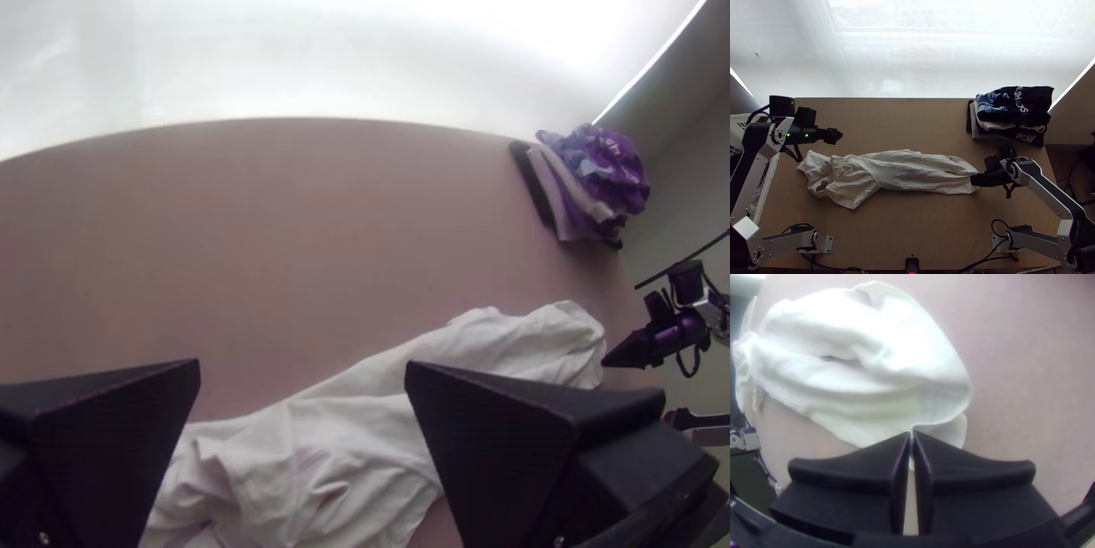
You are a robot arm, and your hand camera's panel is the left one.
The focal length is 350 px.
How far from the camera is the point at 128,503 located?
5.3 centimetres

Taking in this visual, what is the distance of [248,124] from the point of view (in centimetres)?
40.1

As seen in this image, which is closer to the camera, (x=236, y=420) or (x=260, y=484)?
(x=260, y=484)

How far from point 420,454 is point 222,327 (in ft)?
0.685

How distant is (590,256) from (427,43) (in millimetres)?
504

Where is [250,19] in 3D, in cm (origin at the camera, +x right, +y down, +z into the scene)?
(-13.6, -34.5, 36.1)

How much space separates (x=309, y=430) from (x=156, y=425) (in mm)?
189

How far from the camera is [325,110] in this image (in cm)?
55.3

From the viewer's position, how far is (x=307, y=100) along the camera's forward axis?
20.94 inches

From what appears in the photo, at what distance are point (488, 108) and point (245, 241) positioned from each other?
0.665 m

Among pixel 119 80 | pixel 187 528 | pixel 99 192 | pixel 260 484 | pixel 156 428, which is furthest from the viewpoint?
pixel 119 80

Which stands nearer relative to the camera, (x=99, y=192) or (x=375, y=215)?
(x=99, y=192)

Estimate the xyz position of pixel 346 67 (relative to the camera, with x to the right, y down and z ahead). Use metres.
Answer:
(-0.017, -0.337, 0.499)

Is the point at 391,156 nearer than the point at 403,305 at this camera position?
No

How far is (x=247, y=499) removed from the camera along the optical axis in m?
0.172

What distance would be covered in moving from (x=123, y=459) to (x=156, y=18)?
0.483m

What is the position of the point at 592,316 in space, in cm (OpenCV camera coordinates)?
(42.3, 7.2, 54.1)

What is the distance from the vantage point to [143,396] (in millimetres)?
65

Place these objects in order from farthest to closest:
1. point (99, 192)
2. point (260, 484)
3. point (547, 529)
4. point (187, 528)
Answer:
point (99, 192) → point (187, 528) → point (260, 484) → point (547, 529)

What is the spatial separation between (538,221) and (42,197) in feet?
2.405

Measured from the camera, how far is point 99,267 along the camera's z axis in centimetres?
26.4

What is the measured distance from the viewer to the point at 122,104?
38.2 centimetres

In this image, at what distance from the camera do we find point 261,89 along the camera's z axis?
0.480m
